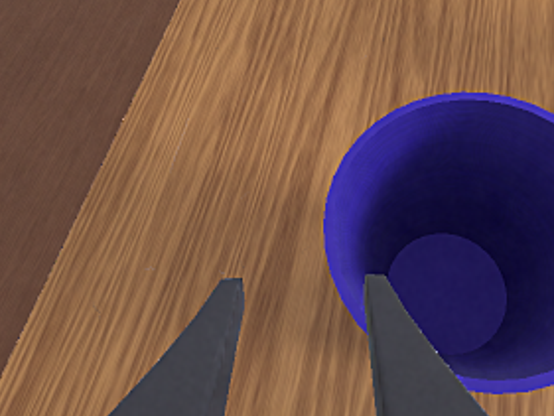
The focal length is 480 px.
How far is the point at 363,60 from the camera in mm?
292

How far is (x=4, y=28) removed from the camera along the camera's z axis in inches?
61.12

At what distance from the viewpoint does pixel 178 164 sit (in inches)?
11.60

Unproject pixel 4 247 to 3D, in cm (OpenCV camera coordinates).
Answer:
(-63.9, 8.5, 126.0)

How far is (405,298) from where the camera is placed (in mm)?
234

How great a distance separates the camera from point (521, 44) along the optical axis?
0.270 m

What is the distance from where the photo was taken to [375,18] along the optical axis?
301mm

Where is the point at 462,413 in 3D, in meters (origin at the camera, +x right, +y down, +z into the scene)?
(0.025, 0.027, 0.065)

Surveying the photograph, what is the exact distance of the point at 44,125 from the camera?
4.509ft

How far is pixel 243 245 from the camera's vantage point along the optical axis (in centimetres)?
26.7
